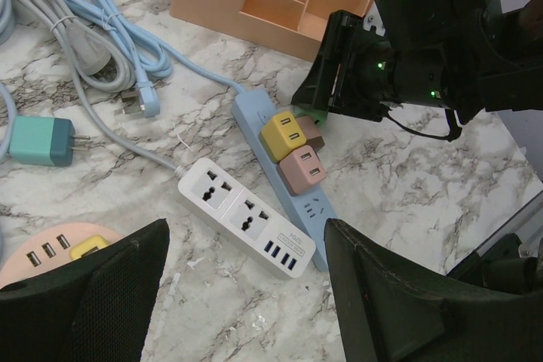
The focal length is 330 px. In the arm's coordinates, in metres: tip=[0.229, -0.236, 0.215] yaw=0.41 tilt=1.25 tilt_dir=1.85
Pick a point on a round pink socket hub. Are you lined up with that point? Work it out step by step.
Round pink socket hub: pixel (53, 244)
Going straight down, the gripper lands at: (182, 268)
Error right in the picture ~ -0.111 m
Error up in the picture ~ 0.013 m
Picture right, in the arm's axes = (cos(yaw), sin(yaw)) = (cos(0.41), sin(0.41)) = (0.917, 0.399)
Picture up, in the arm's axes = (-sin(yaw), cos(yaw)) = (-0.399, 0.917)
Move = error right * picture right + error up * picture up = -0.111 * (0.917, 0.399) + 0.013 * (-0.399, 0.917) = (-0.107, -0.032) m
New position = tip + move = (0.229, -0.236) + (-0.107, -0.032) = (0.122, -0.268) m
Length of the move = sqrt((-0.107)**2 + (-0.032)**2) = 0.112 m
Lined up (within 0.02 m)? 0.112 >= 0.02, so no
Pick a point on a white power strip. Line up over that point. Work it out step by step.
White power strip: pixel (245, 215)
Going straight down, the gripper lands at: (182, 268)
Error right in the picture ~ 0.055 m
Error up in the picture ~ 0.052 m
Picture right, in the arm's axes = (cos(yaw), sin(yaw)) = (cos(0.41), sin(0.41)) = (0.917, 0.399)
Picture up, in the arm's axes = (-sin(yaw), cos(yaw)) = (-0.399, 0.917)
Move = error right * picture right + error up * picture up = 0.055 * (0.917, 0.399) + 0.052 * (-0.399, 0.917) = (0.030, 0.070) m
New position = tip + move = (0.229, -0.236) + (0.030, 0.070) = (0.259, -0.166) m
Length of the move = sqrt(0.030**2 + 0.070**2) = 0.076 m
Already lined up (within 0.02 m)? 0.076 >= 0.02, so no
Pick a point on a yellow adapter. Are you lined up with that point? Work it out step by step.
Yellow adapter: pixel (282, 136)
Going straight down, the gripper lands at: (182, 268)
Error right in the picture ~ 0.080 m
Error up in the picture ~ 0.127 m
Picture right, in the arm's axes = (cos(yaw), sin(yaw)) = (cos(0.41), sin(0.41)) = (0.917, 0.399)
Picture up, in the arm's axes = (-sin(yaw), cos(yaw)) = (-0.399, 0.917)
Move = error right * picture right + error up * picture up = 0.080 * (0.917, 0.399) + 0.127 * (-0.399, 0.917) = (0.023, 0.148) m
New position = tip + move = (0.229, -0.236) + (0.023, 0.148) = (0.252, -0.088) m
Length of the move = sqrt(0.023**2 + 0.148**2) = 0.150 m
Lined up (within 0.02 m)? 0.150 >= 0.02, so no
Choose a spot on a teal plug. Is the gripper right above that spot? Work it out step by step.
Teal plug: pixel (41, 140)
Going straight down, the gripper lands at: (182, 268)
Error right in the picture ~ -0.138 m
Error up in the picture ~ 0.106 m
Picture right, in the arm's axes = (cos(yaw), sin(yaw)) = (cos(0.41), sin(0.41)) = (0.917, 0.399)
Picture up, in the arm's axes = (-sin(yaw), cos(yaw)) = (-0.399, 0.917)
Move = error right * picture right + error up * picture up = -0.138 * (0.917, 0.399) + 0.106 * (-0.399, 0.917) = (-0.169, 0.042) m
New position = tip + move = (0.229, -0.236) + (-0.169, 0.042) = (0.060, -0.194) m
Length of the move = sqrt((-0.169)**2 + 0.042**2) = 0.174 m
Lined up (within 0.02 m)? 0.174 >= 0.02, so no
